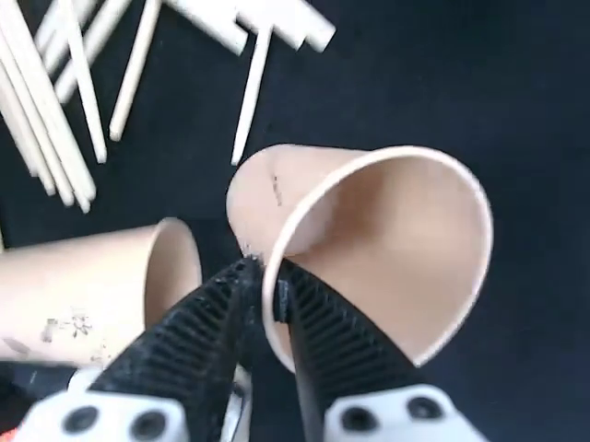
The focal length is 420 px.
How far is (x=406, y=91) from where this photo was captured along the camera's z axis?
8.37 inches

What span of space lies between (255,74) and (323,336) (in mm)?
144

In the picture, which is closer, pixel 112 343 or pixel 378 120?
pixel 112 343

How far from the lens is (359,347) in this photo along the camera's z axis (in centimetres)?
9.8

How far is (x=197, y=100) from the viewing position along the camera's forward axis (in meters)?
0.207

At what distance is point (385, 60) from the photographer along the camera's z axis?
207mm

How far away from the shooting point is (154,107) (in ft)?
0.680

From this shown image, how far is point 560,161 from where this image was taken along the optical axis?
231mm

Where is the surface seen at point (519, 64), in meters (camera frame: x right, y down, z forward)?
(0.117, -0.076, 0.213)

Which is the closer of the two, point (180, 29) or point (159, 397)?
point (159, 397)

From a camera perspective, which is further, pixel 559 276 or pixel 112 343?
pixel 559 276

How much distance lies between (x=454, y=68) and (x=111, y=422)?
210 mm

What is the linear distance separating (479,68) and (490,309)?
0.467 ft

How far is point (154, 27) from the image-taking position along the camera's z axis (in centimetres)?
19.6

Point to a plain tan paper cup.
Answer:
(387, 250)

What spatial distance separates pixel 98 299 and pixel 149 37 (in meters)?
0.121

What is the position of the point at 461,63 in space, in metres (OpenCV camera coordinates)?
(0.086, -0.076, 0.211)

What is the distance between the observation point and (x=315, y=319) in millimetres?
108
